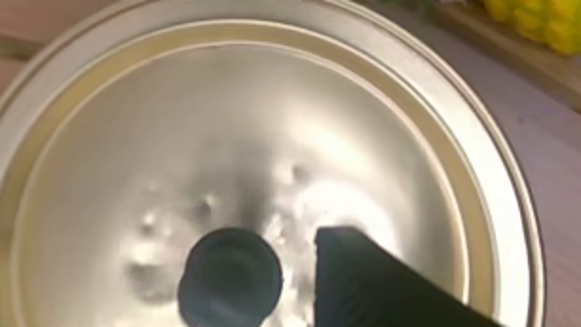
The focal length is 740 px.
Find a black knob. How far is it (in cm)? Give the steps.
Location: (232, 286)
Edges: (184, 272), (278, 301)
Size in pixels = sqrt((278 - 184)^2 + (301 - 272)^2) = 98 px
Actual size: about 2.5 cm
Depth = focal length * actual size / size in pixels = 740 * 2.5 / 98 = 18.9 cm
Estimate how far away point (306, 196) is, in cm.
20.9
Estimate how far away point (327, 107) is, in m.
0.213
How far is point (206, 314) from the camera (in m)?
0.183
